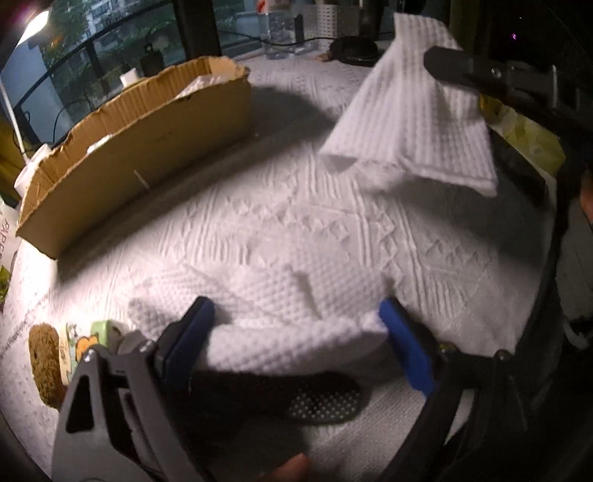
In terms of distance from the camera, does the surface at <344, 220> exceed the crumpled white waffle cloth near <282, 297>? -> Yes
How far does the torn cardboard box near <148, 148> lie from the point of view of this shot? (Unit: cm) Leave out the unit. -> 13.8
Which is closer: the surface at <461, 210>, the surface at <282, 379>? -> surface at <282, 379>
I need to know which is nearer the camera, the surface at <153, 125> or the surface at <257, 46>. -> surface at <153, 125>
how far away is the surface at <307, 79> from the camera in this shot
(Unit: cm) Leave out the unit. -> 26.3
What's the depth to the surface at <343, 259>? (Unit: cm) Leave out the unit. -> 13.1
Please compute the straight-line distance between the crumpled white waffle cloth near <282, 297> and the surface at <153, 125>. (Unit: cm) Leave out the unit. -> 14.6
